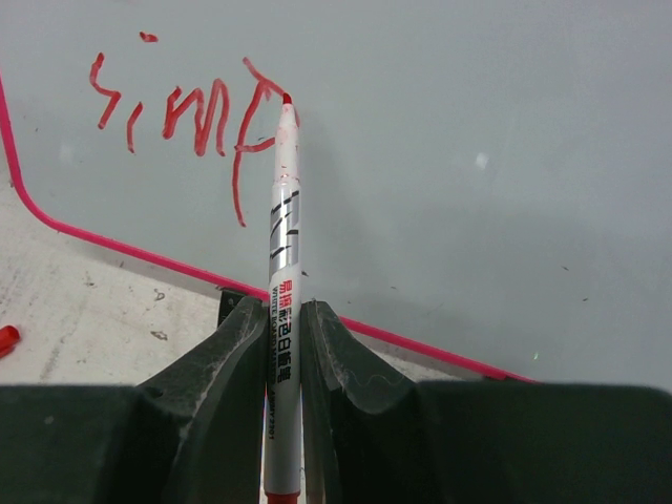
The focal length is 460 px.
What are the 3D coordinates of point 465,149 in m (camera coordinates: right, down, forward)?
(0.046, -0.037, 0.170)

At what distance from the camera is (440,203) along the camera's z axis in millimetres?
183

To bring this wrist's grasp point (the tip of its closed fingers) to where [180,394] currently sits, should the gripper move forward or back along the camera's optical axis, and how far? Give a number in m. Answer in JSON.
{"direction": "back", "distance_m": 0.079}

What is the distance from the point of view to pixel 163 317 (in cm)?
25.8

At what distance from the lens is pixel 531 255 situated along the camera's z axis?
0.188 metres

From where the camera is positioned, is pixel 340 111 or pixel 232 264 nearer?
pixel 340 111

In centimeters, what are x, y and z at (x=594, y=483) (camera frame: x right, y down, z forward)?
(1.6, 1.5, 3.0)

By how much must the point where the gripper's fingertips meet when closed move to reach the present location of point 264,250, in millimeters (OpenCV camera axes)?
(-17, -19, 65)

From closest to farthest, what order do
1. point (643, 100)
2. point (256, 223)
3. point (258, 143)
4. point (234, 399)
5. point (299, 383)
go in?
point (234, 399) < point (299, 383) < point (643, 100) < point (258, 143) < point (256, 223)

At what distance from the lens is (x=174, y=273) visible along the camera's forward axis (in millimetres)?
266

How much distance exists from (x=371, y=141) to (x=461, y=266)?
0.066 m

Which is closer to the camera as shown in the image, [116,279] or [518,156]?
[518,156]

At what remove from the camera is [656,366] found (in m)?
0.206

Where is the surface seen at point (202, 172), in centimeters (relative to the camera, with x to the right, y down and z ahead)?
(-5.9, -3.5, 19.6)

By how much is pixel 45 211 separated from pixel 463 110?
0.209 meters

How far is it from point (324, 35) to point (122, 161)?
10.9 centimetres

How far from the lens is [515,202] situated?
0.582ft

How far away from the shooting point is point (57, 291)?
262mm

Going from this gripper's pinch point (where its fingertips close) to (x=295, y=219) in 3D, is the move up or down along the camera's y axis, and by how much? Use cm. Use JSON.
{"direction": "up", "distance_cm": 2.8}

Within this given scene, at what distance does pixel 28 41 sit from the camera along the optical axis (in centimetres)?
17.6

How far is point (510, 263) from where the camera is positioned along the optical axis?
0.630 feet

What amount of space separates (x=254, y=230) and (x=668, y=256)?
0.162 metres

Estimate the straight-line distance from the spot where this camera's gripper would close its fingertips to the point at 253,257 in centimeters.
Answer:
7.4

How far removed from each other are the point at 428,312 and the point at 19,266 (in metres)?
0.247

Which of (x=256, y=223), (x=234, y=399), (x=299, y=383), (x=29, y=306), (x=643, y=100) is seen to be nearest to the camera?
(x=234, y=399)

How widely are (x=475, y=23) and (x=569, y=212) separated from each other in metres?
0.077

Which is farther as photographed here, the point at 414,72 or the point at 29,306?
the point at 29,306
